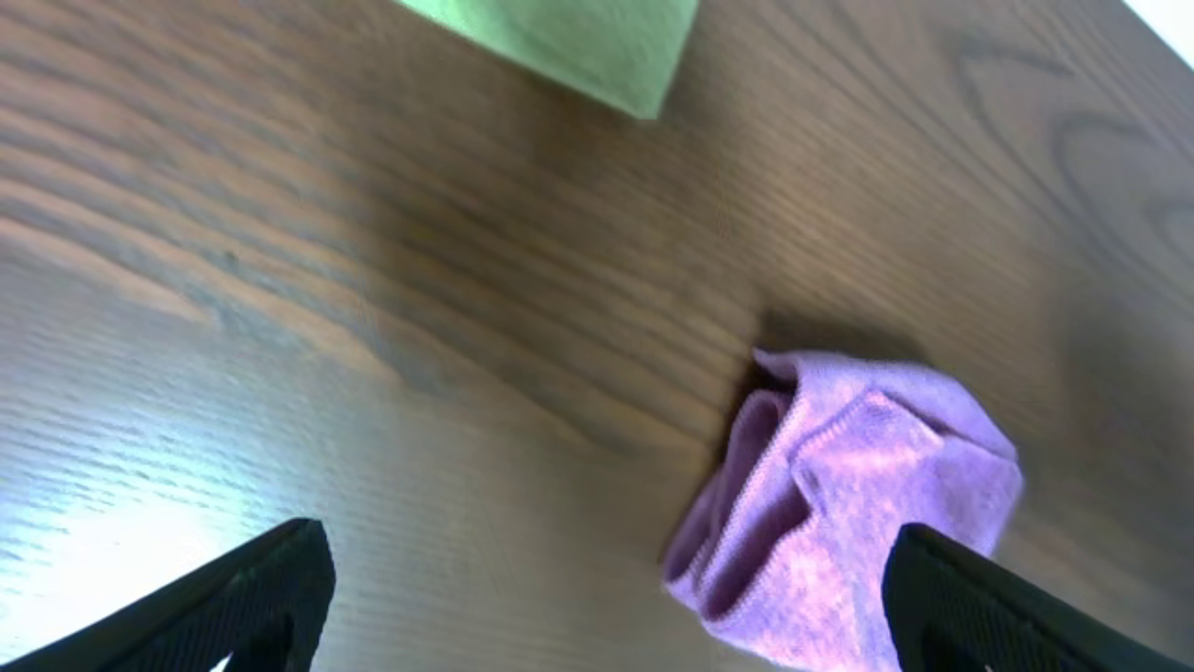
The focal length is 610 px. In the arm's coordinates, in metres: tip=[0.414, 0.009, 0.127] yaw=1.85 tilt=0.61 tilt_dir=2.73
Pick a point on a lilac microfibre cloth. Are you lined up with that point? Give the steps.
Lilac microfibre cloth: pixel (872, 450)
Going straight down, the gripper lands at: (447, 428)
Gap right in the picture ≈ 0.155 m
Gap up in the picture ≈ -0.010 m
Picture right, in the arm's axes = (cos(yaw), sin(yaw)) = (cos(1.85), sin(1.85)) = (-0.276, 0.961)
Picture up, in the arm's axes = (-sin(yaw), cos(yaw)) = (-0.961, -0.276)
Move = gap right × picture right + gap up × picture up = 0.155 × (-0.276, 0.961) + (-0.010) × (-0.961, -0.276) = (-0.033, 0.152) m
New position = tip + move = (0.414, 0.009) + (-0.033, 0.152) = (0.381, 0.161) m
Length of the move = √((-0.033)² + 0.152²) = 0.156 m
Lined up (within 0.02 m)? 0.156 ≥ 0.02, so no
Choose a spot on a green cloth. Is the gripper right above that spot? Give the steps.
Green cloth: pixel (603, 45)
Going straight down, the gripper lands at: (447, 428)
Gap right in the picture ≈ 0.049 m
Gap up in the picture ≈ 0.138 m
Picture right, in the arm's axes = (cos(yaw), sin(yaw)) = (cos(1.85), sin(1.85)) = (-0.276, 0.961)
Picture up, in the arm's axes = (-sin(yaw), cos(yaw)) = (-0.961, -0.276)
Move = gap right × picture right + gap up × picture up = 0.049 × (-0.276, 0.961) + 0.138 × (-0.961, -0.276) = (-0.146, 0.009) m
New position = tip + move = (0.414, 0.009) + (-0.146, 0.009) = (0.268, 0.018) m
Length of the move = √((-0.146)² + 0.009²) = 0.146 m
Lined up (within 0.02 m)? 0.146 ≥ 0.02, so no
